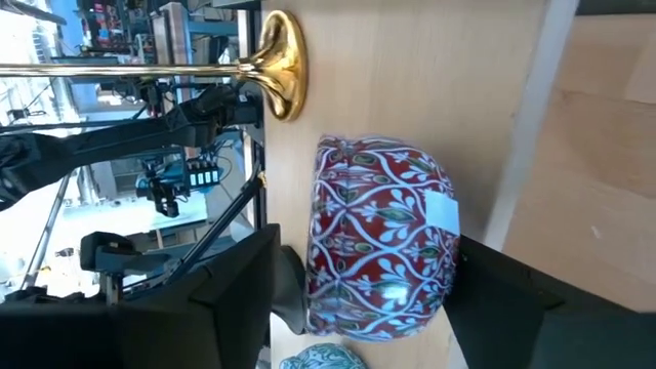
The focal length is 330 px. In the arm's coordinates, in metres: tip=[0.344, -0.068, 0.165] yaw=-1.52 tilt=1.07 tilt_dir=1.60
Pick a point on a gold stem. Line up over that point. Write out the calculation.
Gold stem: pixel (130, 68)
Spot straight below the gripper: (617, 167)
Gap right in the picture ≈ -0.125 m
Gap up in the picture ≈ 0.053 m
Picture right, in the arm's axes = (cos(yaw), sin(yaw)) = (cos(-1.52), sin(-1.52)) = (0.051, -0.999)
Picture up, in the arm's axes = (-sin(yaw), cos(yaw)) = (0.999, 0.051)
Move = gap right × picture right + gap up × picture up = -0.125 × (0.051, -0.999) + 0.053 × (0.999, 0.051) = (0.047, 0.128) m
New position = tip + move = (0.344, -0.068) + (0.047, 0.128) = (0.391, 0.060) m
Distance to move = √(0.047² + 0.128²) = 0.136 m
Lined up already (within 0.02 m)? 0.136 ≥ 0.02, so no
